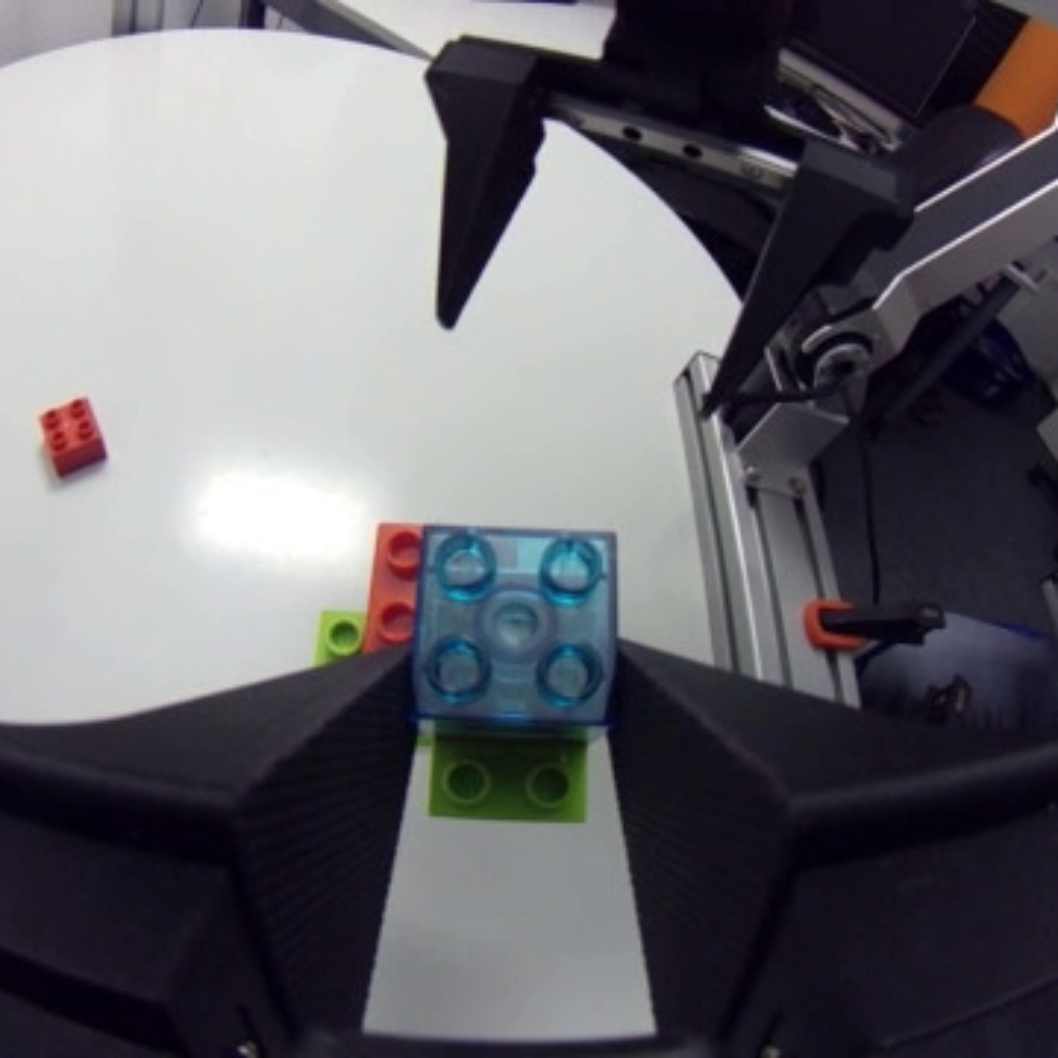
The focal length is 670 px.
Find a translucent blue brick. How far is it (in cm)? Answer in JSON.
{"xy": [515, 621], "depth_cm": 9.7}
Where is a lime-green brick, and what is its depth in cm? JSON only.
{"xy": [339, 627], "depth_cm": 14.6}
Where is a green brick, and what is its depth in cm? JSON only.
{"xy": [509, 780], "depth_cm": 11.1}
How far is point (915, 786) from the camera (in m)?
0.033
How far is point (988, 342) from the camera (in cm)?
218.3
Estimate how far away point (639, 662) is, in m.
0.085
